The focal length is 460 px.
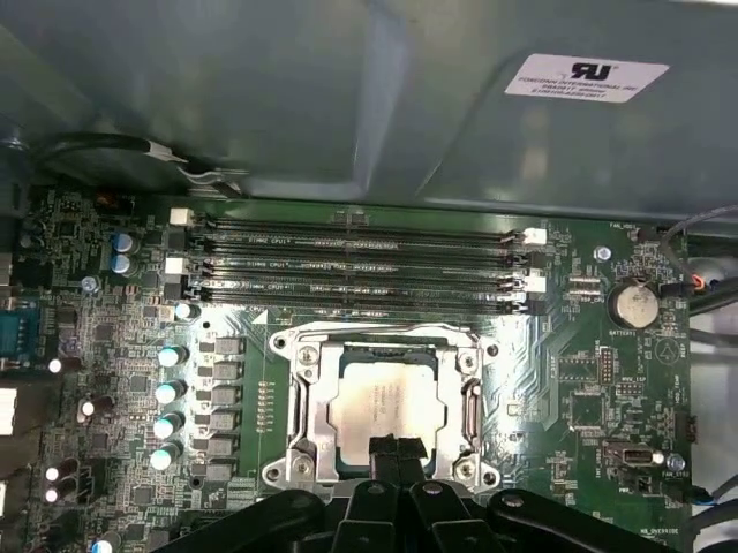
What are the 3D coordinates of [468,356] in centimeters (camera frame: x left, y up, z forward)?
(-4.4, -3.3, 20.1)

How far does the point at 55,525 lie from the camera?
6.98 inches

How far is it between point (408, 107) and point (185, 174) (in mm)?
103

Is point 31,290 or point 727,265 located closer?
point 31,290

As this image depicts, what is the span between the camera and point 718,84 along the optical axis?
0.332ft

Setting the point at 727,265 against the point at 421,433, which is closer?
the point at 421,433

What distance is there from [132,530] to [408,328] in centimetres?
14.5

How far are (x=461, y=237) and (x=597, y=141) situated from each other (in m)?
0.082

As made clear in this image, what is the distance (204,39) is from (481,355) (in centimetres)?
16.0

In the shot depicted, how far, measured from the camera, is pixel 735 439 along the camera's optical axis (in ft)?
0.746

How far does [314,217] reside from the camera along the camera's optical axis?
0.206 m

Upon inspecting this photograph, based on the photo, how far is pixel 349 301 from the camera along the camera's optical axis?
20.4cm

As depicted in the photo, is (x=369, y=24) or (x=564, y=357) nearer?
(x=369, y=24)

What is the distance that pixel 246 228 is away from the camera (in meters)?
0.203

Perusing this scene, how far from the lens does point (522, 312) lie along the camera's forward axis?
20.4 cm

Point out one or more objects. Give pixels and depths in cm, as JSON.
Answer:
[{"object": "cpu", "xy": [385, 395], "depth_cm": 19.5}, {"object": "green motherboard", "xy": [554, 369], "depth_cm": 21.0}]

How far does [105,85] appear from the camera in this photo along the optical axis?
121mm

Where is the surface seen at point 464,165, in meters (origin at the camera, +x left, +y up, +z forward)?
(-0.034, 0.041, 0.161)
